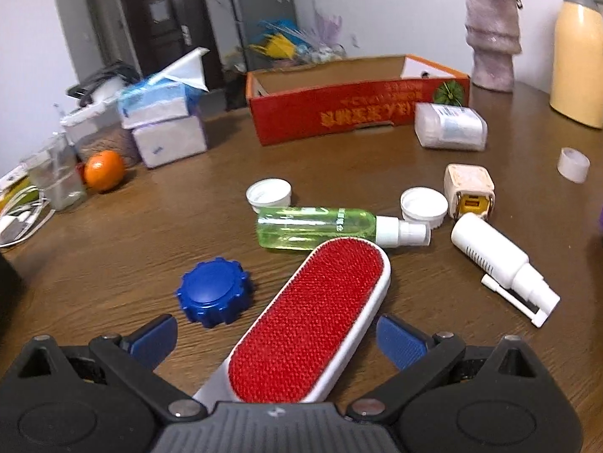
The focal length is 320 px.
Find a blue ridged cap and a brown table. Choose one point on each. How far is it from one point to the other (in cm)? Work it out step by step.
Blue ridged cap: at (212, 291), depth ~ 20.8 cm
Brown table: at (112, 254), depth ~ 29.6 cm
Gap across the image ~ 13.1 cm
Depth gap = 29.6 - 20.8 = 8.8 cm
Straight-line distance = sqrt(gap across the image**2 + depth gap**2) = sqrt(13.1**2 + 8.8**2) = 15.8 cm
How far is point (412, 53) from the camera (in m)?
1.17
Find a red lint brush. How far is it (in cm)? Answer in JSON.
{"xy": [313, 325], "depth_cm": 15.9}
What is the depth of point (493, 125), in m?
0.38
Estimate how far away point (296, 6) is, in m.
2.33
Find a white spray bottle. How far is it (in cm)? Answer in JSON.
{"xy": [498, 262], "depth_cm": 17.3}
